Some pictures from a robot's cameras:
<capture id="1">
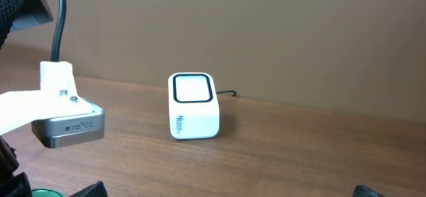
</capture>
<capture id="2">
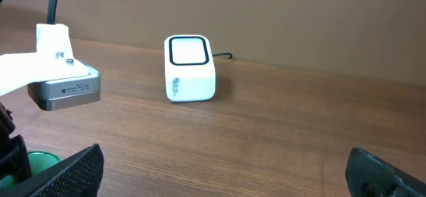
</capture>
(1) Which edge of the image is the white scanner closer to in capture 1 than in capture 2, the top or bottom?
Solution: bottom
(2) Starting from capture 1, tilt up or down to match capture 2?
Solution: down
